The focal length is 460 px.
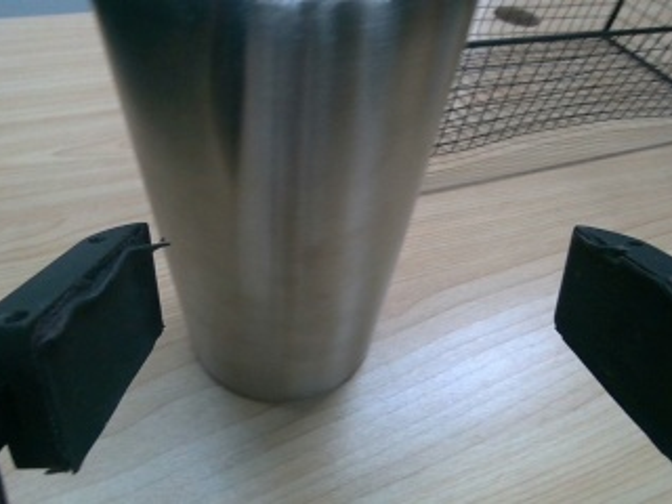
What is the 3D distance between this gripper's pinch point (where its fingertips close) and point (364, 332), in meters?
0.067

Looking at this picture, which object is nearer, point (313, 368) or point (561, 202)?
point (313, 368)

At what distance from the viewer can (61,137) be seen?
0.292m

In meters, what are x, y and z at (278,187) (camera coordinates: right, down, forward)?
(-0.013, -0.015, 0.104)

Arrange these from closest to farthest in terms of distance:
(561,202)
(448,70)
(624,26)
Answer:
(448,70) < (561,202) < (624,26)

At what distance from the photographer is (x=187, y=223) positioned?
11.9 cm

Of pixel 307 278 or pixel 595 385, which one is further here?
pixel 595 385

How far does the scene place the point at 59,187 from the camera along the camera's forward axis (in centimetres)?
26.2

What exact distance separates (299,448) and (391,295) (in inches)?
3.48

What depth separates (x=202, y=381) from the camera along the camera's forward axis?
19.5cm

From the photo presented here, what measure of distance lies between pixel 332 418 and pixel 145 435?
0.075m

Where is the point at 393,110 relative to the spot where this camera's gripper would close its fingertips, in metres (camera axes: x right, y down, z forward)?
(0.004, -0.037, -0.016)

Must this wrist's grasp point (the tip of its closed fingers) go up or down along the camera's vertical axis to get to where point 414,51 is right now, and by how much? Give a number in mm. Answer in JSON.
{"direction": "up", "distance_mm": 46}

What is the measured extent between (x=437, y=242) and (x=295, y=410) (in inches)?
4.93

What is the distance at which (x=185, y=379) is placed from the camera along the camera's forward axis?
19.6 cm

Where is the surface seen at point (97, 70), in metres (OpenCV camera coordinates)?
(-0.185, -0.141, 0.346)

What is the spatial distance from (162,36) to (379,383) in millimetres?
163

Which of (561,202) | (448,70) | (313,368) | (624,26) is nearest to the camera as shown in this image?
(448,70)

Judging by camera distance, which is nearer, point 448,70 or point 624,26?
point 448,70

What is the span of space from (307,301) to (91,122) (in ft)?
0.822

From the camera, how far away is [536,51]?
42.8 cm

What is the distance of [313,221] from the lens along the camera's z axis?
0.113 metres

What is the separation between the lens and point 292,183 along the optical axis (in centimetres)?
10.4

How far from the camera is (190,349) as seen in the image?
204 mm

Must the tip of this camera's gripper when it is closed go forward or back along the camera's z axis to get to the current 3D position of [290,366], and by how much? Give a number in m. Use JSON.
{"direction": "forward", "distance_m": 0.055}

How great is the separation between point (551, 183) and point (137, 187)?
26.4cm

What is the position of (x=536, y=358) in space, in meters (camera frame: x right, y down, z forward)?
(0.096, 0.051, 0.218)
